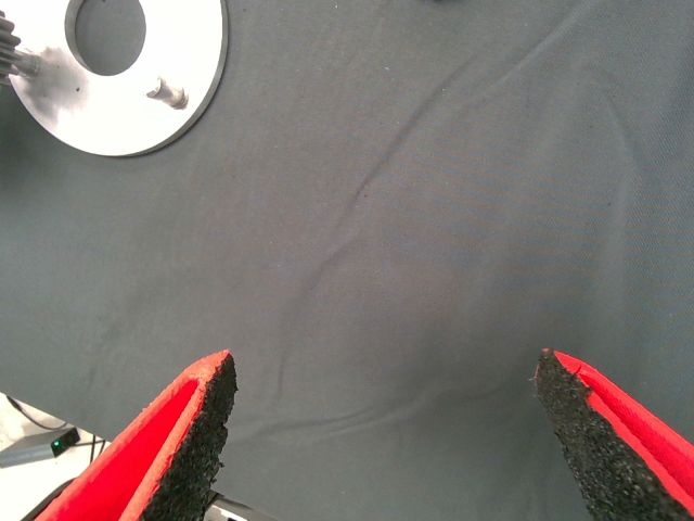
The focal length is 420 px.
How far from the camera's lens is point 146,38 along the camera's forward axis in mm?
218

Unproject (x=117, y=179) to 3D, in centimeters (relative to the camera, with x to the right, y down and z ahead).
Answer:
(-13.4, -5.1, 23.9)

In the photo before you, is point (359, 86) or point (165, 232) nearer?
point (359, 86)

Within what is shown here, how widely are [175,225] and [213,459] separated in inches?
7.29

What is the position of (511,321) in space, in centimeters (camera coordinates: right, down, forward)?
(8.6, 2.8, 22.2)

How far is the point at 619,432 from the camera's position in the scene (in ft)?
0.231

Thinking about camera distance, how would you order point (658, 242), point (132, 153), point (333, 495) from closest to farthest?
point (658, 242) < point (132, 153) < point (333, 495)

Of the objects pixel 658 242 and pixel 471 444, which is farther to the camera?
pixel 471 444

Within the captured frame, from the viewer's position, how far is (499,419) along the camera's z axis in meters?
0.231

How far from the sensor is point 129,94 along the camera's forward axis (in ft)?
0.732

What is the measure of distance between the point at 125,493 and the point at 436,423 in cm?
20.0

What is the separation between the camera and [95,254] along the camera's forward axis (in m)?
0.248

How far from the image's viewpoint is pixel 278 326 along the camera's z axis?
0.240 metres

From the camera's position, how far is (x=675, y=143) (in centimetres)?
19.9

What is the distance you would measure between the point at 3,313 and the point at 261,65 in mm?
227

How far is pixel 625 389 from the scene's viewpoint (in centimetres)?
21.9

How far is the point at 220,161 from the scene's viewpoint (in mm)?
230

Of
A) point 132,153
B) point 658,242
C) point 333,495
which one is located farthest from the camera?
point 333,495

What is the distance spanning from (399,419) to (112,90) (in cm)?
24.2

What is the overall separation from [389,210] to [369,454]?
142 mm

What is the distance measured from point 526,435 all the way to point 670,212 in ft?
0.450

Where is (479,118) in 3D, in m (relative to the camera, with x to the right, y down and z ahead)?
(0.066, -0.075, 0.210)

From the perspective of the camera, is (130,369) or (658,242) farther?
(130,369)
